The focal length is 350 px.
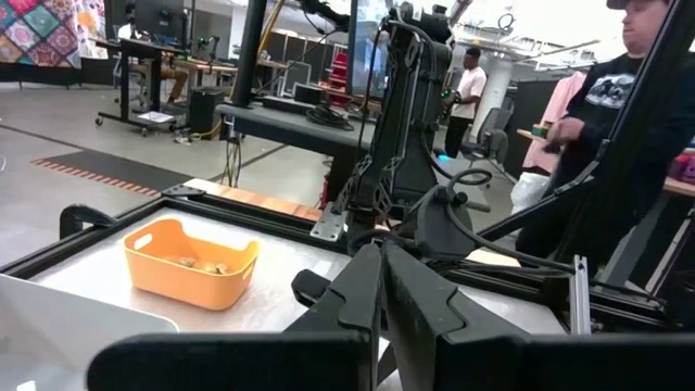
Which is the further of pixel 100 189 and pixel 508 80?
pixel 508 80

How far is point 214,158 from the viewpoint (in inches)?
142.72

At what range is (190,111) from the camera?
403.1 centimetres

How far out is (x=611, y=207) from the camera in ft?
1.79

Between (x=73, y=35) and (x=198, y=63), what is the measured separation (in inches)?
81.73

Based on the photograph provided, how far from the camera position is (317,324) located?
0.06 metres

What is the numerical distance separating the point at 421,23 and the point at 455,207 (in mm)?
276

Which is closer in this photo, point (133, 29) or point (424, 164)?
point (424, 164)

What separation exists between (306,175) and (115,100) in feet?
10.79

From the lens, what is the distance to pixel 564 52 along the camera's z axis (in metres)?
4.25

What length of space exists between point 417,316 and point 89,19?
21.551 feet

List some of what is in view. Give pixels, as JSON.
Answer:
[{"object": "person", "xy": [623, 98]}]

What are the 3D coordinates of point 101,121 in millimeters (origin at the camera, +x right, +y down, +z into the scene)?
(-2780, -866, 3887)

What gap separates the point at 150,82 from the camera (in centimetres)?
400.8

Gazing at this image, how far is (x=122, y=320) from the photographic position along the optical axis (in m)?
0.29

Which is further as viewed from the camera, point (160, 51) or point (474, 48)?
point (474, 48)

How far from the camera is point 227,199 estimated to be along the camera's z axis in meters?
0.71

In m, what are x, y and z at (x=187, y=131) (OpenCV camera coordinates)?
(-1.916, -0.782, 4.109)
